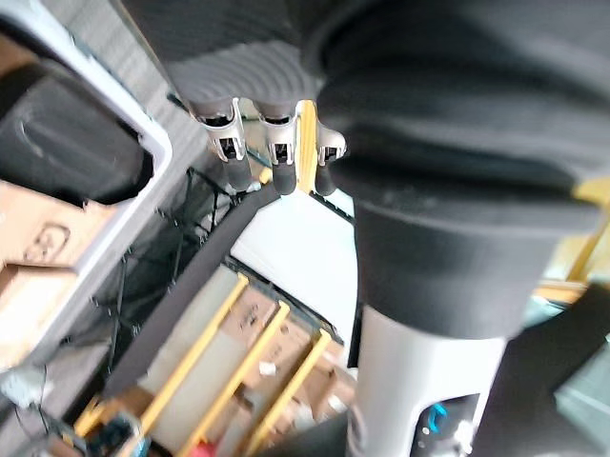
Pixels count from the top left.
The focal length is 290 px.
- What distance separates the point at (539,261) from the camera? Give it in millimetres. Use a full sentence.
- The point at (539,261) is at a depth of 71 millimetres.
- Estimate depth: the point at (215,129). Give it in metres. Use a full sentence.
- The depth of the point at (215,129) is 0.118 metres.
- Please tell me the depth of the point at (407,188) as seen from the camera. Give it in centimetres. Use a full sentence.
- The point at (407,188) sits 6.2 centimetres from the camera.
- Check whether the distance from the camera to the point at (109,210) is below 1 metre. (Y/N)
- Y
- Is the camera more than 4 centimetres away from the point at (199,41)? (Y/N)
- Y
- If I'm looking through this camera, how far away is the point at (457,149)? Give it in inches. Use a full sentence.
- The point at (457,149) lies at roughly 2.4 inches from the camera.
